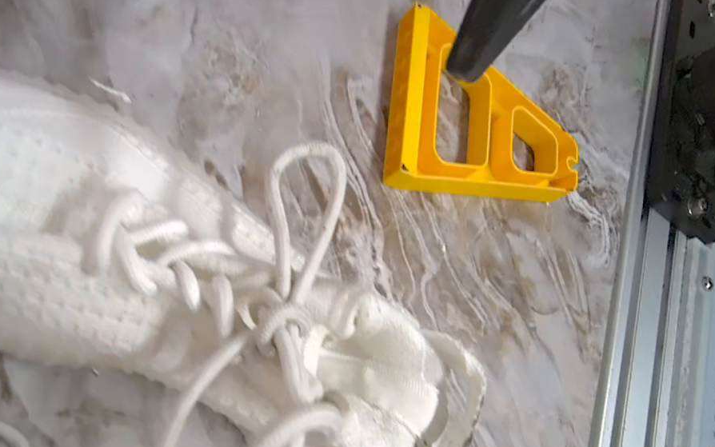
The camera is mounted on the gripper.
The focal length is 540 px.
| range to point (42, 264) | 15.3 cm |
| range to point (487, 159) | 31.7 cm |
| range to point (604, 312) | 36.1 cm |
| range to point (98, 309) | 15.6 cm |
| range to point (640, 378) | 36.3 cm |
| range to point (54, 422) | 17.3 cm |
